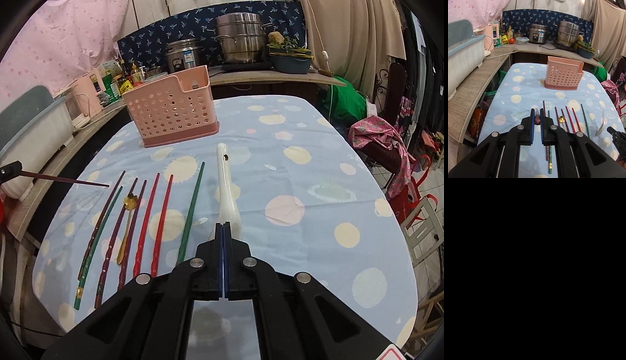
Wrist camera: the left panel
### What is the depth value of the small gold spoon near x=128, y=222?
approximately 0.228 m

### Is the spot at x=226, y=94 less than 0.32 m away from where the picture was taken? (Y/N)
N

